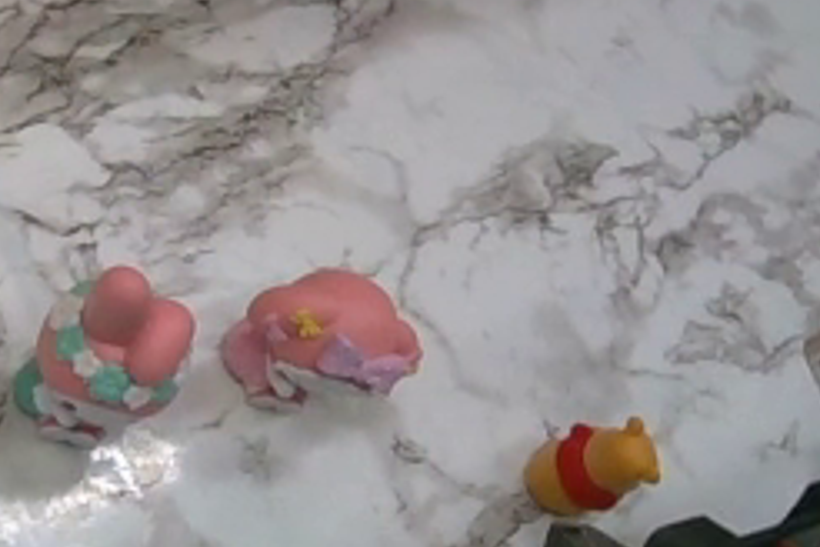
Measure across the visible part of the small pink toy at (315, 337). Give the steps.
True span ≈ 6.4 cm
Edges: (221, 351), (409, 325)
Apparent span = sqrt((409 - 221)^2 + (351 - 325)^2) = 190 px
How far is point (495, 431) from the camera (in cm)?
48.4
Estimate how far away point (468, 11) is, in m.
0.567
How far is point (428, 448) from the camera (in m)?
0.466
